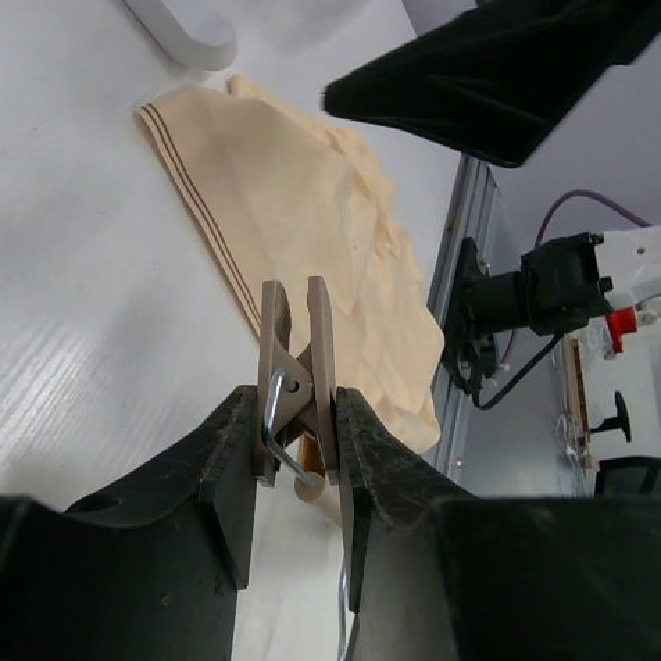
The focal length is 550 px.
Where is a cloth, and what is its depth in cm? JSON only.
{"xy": [289, 195], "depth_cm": 35.3}
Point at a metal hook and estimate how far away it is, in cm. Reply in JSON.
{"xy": [277, 382], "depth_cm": 13.9}
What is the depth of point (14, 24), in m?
0.221
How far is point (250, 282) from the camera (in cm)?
31.3
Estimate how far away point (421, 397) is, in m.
0.461
